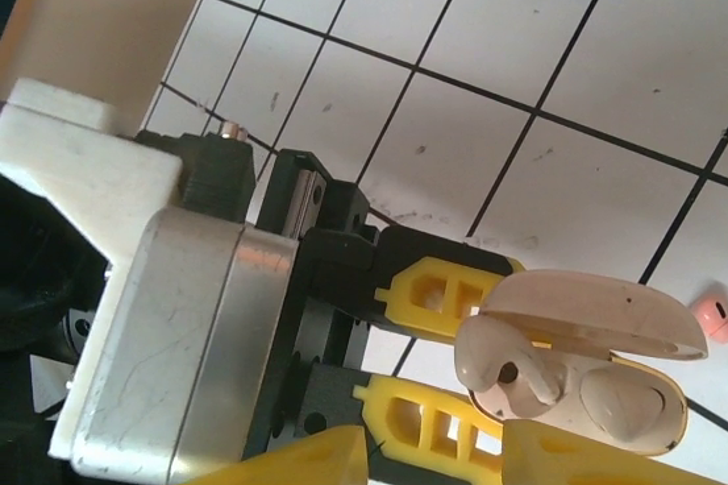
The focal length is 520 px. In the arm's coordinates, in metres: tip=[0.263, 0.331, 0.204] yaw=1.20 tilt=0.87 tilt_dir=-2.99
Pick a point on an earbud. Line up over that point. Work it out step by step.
Earbud: pixel (487, 344)
Where the gripper would land: (634, 413)
Gap right in the image ≈ -0.002 m
Gap up in the image ≈ 0.021 m
Image right, in the arm's axes = (cos(yaw), sin(yaw)) = (cos(1.20), sin(1.20)) = (0.362, 0.932)
Image up, in the arm's axes = (-sin(yaw), cos(yaw)) = (-0.932, 0.362)
Move = gap right × image right + gap up × image up = -0.002 × (0.362, 0.932) + 0.021 × (-0.932, 0.362) = (-0.020, 0.006) m
Goal = tip + move = (0.263, 0.331) + (-0.020, 0.006) = (0.243, 0.337) m
Length of the move = √((-0.020)² + 0.006²) = 0.021 m
Lined up before the move (within 0.02 m)? 0.021 ≥ 0.02, so no
